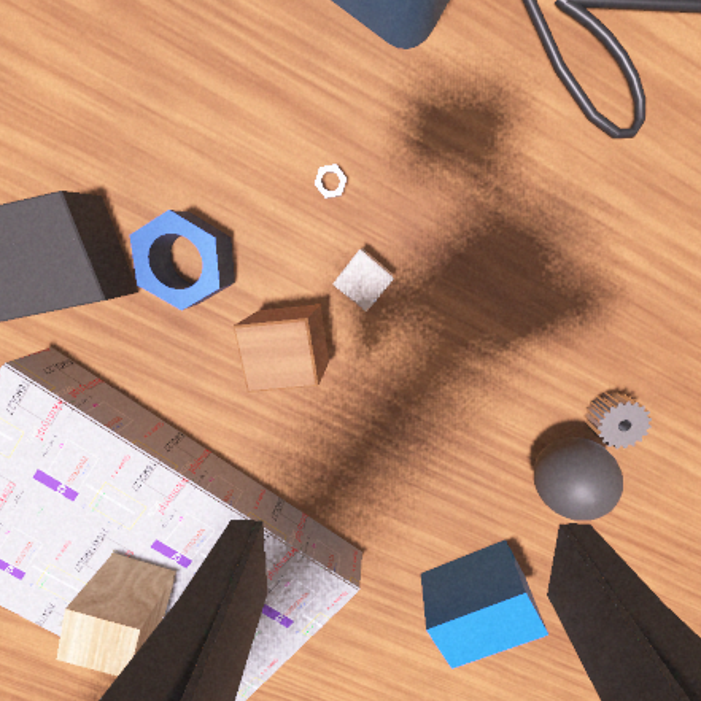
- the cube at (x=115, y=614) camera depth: 20.2 cm
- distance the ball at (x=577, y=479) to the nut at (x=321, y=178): 18.6 cm
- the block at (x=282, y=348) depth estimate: 18.2 cm
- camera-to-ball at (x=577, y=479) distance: 18.7 cm
